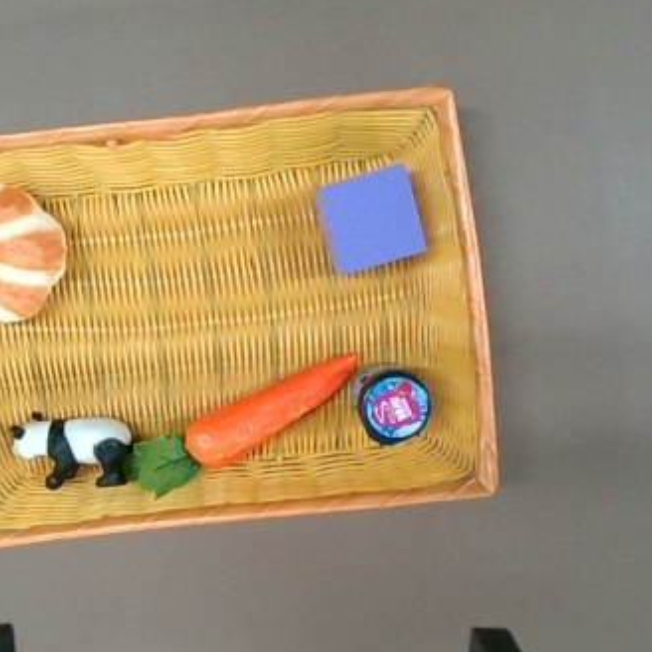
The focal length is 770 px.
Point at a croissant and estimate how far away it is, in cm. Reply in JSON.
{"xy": [20, 239], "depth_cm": 53.2}
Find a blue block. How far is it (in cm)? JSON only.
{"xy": [370, 215], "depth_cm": 51.5}
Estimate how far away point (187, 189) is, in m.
0.57
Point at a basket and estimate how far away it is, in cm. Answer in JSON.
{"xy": [201, 293], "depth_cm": 58.4}
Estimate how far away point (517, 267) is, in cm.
58.3
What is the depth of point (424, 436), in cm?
58.8
